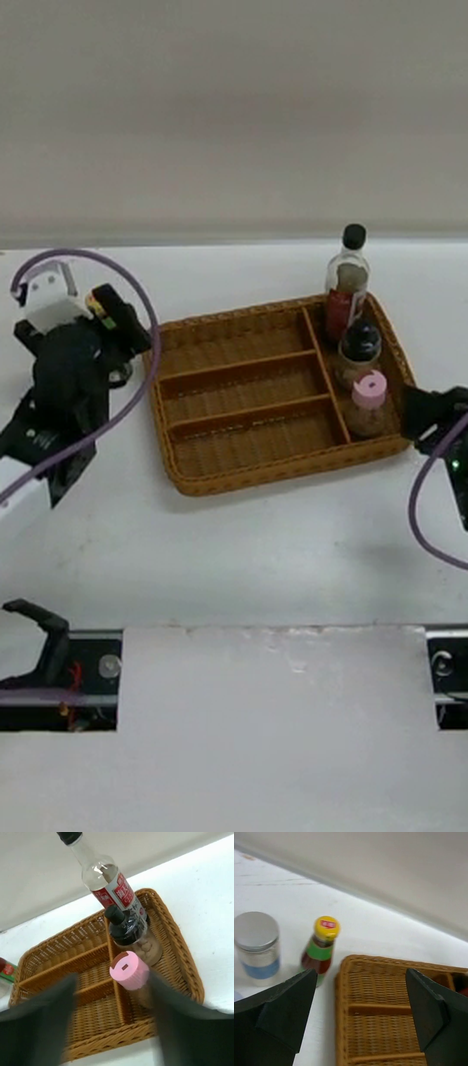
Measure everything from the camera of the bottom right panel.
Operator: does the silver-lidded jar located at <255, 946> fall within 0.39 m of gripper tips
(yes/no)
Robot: yes
